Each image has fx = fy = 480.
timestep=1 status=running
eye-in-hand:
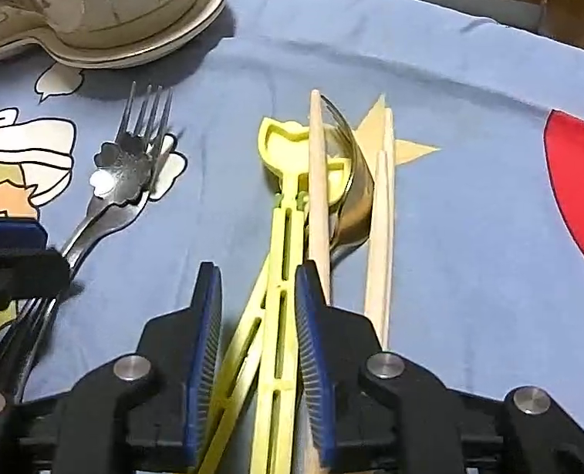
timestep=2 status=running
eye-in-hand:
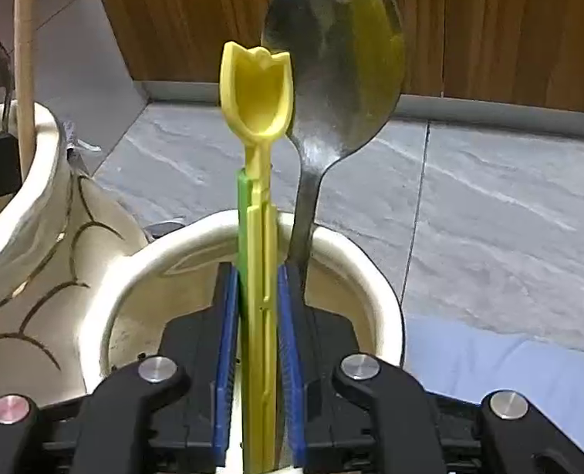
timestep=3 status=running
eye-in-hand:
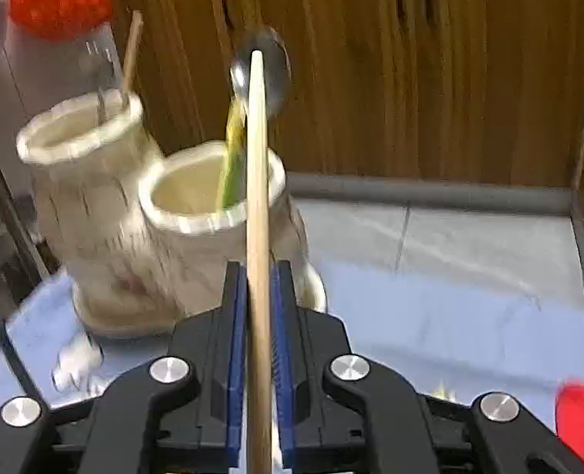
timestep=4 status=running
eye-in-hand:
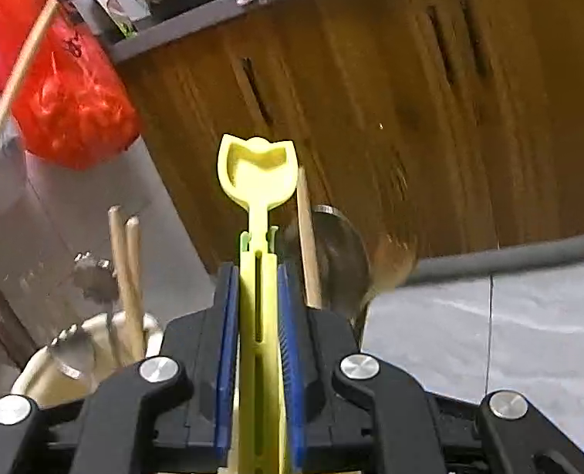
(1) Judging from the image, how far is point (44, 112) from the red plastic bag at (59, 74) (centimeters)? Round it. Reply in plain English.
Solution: 8 centimeters or so.
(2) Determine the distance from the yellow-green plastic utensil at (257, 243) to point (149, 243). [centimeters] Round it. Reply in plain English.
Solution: That's roughly 111 centimeters.
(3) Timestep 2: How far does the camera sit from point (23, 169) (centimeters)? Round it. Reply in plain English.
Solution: It's about 12 centimeters away.
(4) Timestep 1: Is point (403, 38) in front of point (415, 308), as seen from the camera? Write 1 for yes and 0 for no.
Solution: 0
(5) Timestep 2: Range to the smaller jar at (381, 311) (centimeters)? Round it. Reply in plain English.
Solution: It's roughly 11 centimeters from the lens.
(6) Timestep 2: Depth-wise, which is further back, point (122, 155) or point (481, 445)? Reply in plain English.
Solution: I think point (122, 155).
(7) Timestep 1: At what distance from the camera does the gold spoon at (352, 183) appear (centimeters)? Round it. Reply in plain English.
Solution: About 16 centimeters from the camera.
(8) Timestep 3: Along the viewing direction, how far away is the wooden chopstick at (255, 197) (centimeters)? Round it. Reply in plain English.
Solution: Estimated at 14 centimeters.
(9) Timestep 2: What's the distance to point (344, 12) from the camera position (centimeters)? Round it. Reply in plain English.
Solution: It's 10 centimeters away.
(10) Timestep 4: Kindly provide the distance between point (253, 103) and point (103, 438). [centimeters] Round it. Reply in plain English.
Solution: About 100 centimeters apart.
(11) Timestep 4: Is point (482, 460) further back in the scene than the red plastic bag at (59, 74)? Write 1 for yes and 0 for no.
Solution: 0
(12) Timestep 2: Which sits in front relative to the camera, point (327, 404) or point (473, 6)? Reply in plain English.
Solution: Point (327, 404) is closer to the camera.
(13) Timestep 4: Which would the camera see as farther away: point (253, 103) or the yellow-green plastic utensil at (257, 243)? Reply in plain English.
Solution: Point (253, 103) is the more distant one.
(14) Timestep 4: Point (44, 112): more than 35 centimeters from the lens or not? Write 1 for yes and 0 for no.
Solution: 1
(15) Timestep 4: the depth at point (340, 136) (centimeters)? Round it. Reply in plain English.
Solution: Roughly 99 centimeters from the viewpoint.
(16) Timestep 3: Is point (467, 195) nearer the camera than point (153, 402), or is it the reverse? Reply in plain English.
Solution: Pretty sure it's point (153, 402).
